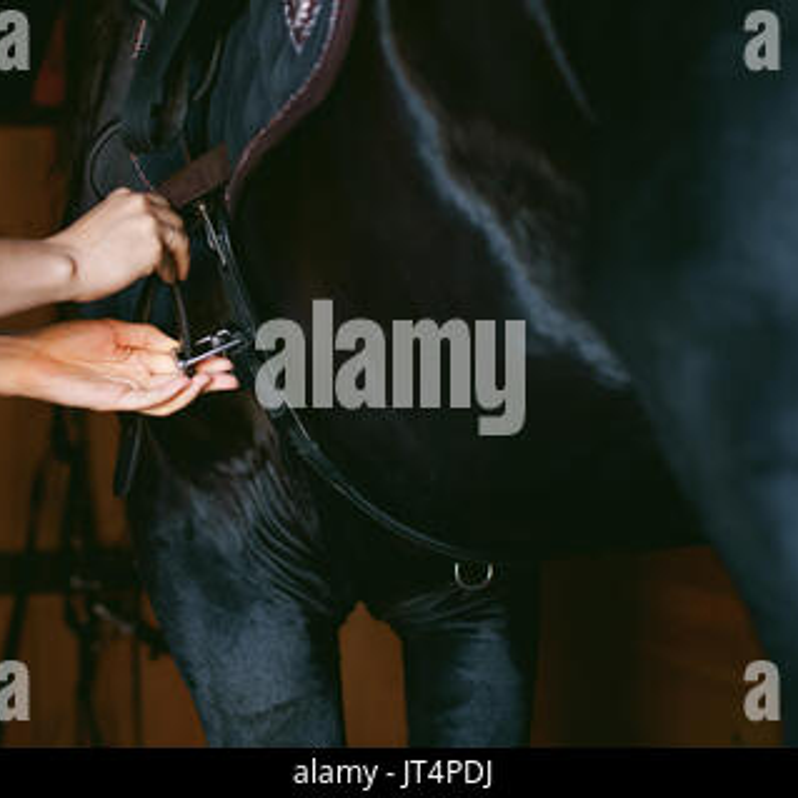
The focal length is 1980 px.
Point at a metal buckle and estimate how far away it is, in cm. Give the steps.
Pixel: (211, 348)
Endpoints: (178, 363), (243, 336)
Size in the image = √((243 - 178)² + (363 - 336)²) = 70 px
Physical size ≈ 5.8 cm
Depth = focal length · physical size / size in the image = 1980 · 5.8 / 70 = 164.1 cm
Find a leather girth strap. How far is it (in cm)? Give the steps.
Pixel: (246, 358)
Endpoints: (161, 188), (456, 559)
Size in the image = √((456 - 161)² + (559 - 188)²) = 474 px
Physical size ≈ 38.1 cm
Depth = focal length · physical size / size in the image = 1980 · 38.1 / 474 = 159.2 cm
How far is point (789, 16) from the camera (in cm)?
119.5
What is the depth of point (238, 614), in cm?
174.9
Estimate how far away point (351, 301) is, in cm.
145.5
